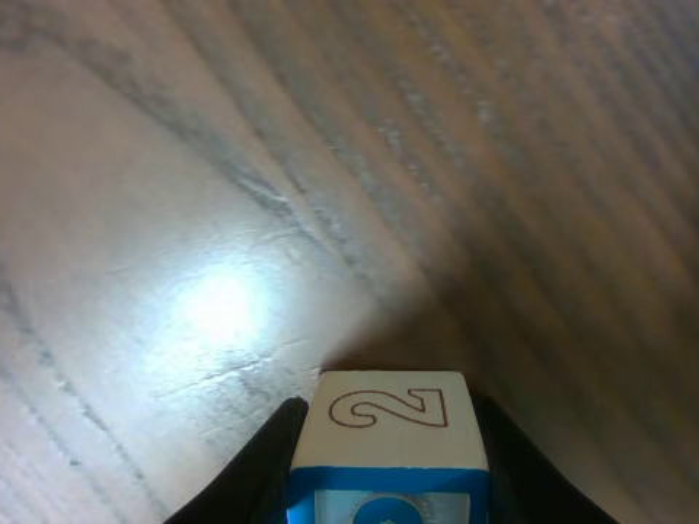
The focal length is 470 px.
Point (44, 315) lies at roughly 0.11 metres from the camera.
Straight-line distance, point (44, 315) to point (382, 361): 0.08 metres.
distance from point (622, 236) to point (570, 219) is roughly 0.01 metres
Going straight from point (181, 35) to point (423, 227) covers 0.06 metres.
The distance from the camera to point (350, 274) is 0.10 metres.
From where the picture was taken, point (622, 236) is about 0.08 metres away.
